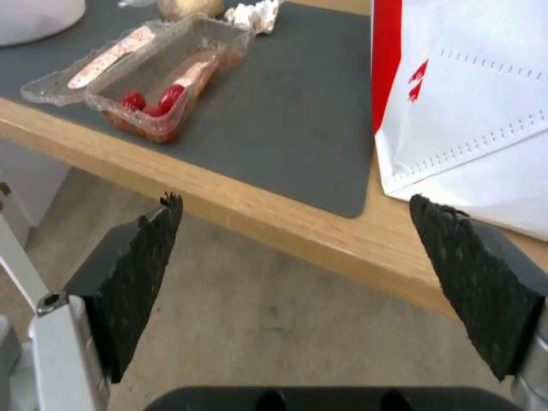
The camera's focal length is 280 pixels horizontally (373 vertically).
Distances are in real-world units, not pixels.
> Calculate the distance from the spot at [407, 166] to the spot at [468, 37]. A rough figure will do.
3in
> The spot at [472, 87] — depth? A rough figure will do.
8in
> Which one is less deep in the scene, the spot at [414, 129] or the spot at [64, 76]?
the spot at [414, 129]
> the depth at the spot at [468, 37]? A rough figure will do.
7in
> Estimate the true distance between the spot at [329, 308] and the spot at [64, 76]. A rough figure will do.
38in
